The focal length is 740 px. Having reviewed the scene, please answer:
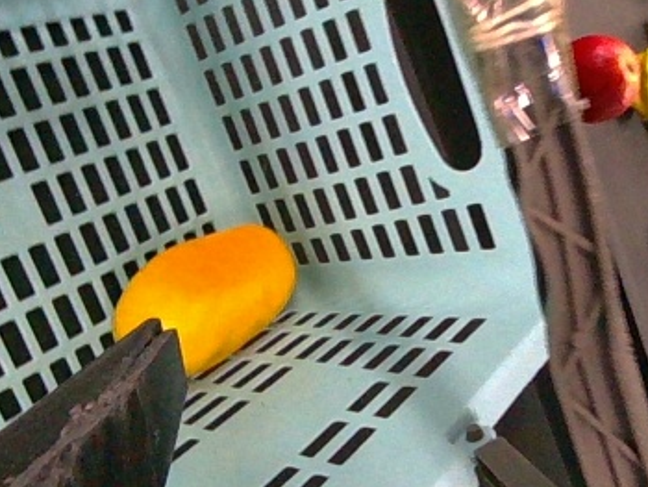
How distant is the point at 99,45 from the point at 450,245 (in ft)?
0.710

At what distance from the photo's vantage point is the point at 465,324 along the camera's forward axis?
35.9cm

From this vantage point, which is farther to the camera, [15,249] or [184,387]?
[15,249]

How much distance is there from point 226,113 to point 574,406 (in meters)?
0.336

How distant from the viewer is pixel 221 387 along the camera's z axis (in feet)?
1.217

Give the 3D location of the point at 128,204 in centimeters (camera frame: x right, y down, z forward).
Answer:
(-10.3, -2.1, 40.8)

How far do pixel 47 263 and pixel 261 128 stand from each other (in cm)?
13.1

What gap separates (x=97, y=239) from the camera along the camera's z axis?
394mm

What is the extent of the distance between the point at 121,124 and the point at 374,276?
0.160 m

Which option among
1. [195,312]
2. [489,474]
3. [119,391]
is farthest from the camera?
[195,312]

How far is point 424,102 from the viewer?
35.8 centimetres

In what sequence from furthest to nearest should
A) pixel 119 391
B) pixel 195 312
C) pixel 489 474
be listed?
pixel 195 312 > pixel 489 474 > pixel 119 391

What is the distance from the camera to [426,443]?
0.281 m

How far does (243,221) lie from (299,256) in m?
0.040

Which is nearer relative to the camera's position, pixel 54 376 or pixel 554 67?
pixel 554 67

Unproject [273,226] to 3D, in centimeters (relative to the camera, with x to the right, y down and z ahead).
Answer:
(-2.9, -1.0, 44.5)

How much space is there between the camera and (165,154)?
1.396 ft

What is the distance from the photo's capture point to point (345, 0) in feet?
1.173

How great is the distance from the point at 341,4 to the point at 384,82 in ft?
0.142

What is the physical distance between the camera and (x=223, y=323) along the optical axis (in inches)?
14.62

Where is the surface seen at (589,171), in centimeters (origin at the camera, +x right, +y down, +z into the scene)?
(4.3, -1.2, 11.5)

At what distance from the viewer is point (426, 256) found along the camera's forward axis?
391 millimetres

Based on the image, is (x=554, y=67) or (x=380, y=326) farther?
(x=380, y=326)
